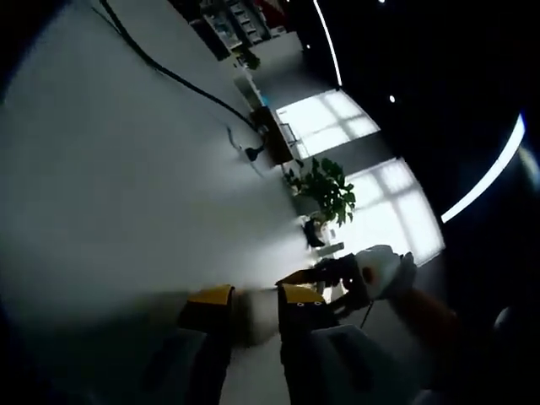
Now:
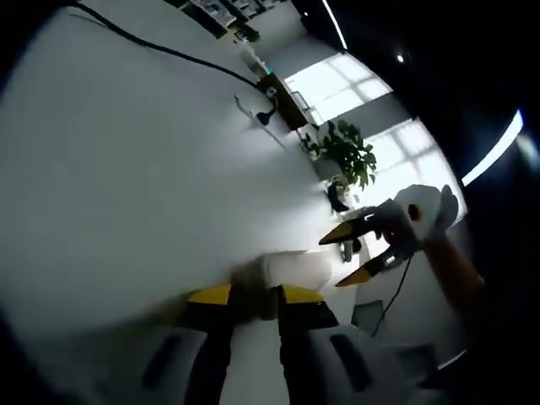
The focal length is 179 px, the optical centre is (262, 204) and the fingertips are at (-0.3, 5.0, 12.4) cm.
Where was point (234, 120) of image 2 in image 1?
[223, 151]
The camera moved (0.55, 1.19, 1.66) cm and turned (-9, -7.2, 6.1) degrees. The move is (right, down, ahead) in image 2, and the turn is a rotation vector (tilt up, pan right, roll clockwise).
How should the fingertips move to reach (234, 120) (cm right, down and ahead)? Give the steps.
In image 1: (223, 151)
Lens distortion: small
Without the rotation = (223, 151) rotated by (9, 7.2, -6.1) degrees = (237, 124)
Disparity in y = 124 − 120 = 4 px, too small to triangulate
Depth by eye ≈ 28.0 cm
Right of the camera ≈ -4.9 cm
Down from the camera ≈ -14.4 cm
Offset = (right, down, depth) − fingertips = (-4.9, -14.4, 28.0) − (-0.3, 5.0, 12.4) = (-4.6, -19.4, 15.6) cm
Between the fingers? no
